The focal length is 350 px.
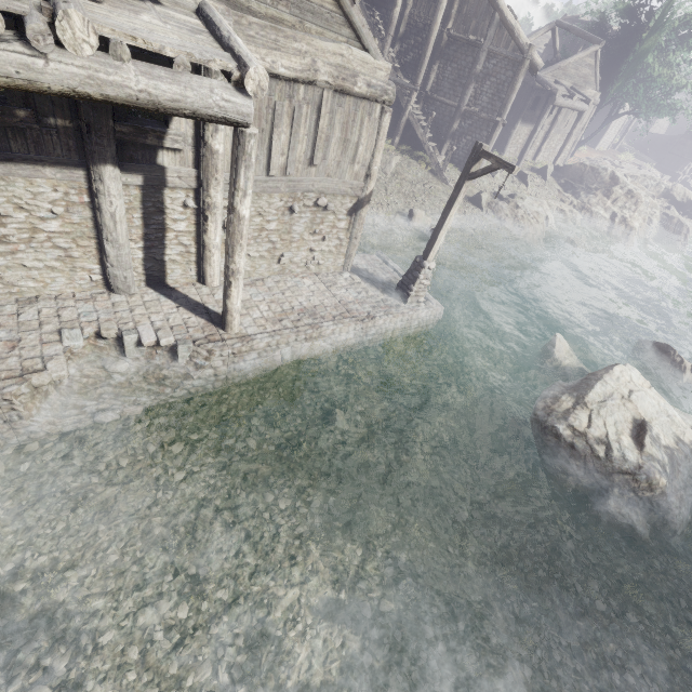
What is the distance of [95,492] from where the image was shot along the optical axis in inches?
256

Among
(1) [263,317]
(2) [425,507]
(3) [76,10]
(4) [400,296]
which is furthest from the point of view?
(4) [400,296]

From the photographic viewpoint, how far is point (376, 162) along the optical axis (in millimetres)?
10266

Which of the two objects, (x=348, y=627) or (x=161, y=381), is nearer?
(x=348, y=627)

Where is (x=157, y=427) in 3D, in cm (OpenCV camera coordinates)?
(-417, 180, 764)

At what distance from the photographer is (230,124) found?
5.72 metres

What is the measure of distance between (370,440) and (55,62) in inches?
337

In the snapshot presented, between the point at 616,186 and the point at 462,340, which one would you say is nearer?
the point at 462,340

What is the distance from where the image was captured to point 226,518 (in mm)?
6734

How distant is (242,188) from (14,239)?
4788 millimetres

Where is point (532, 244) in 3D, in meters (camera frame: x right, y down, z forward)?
(11.31, -6.13, 20.98)

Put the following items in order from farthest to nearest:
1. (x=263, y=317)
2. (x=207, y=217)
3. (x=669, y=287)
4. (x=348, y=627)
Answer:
(x=669, y=287), (x=263, y=317), (x=207, y=217), (x=348, y=627)

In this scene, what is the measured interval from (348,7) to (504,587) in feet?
41.0

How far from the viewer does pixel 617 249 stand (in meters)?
25.9

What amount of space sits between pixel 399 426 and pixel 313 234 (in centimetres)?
642

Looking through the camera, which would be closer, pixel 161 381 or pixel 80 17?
pixel 80 17

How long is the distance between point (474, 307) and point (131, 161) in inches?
497

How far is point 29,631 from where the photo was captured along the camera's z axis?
5.04 meters

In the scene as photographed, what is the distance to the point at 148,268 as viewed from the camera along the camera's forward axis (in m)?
8.76

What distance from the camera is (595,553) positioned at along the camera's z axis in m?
8.12

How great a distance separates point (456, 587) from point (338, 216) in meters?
10.1

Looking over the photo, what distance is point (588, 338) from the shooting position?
15.6 metres

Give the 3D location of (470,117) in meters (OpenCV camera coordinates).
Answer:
(7.60, -13.91, 21.05)
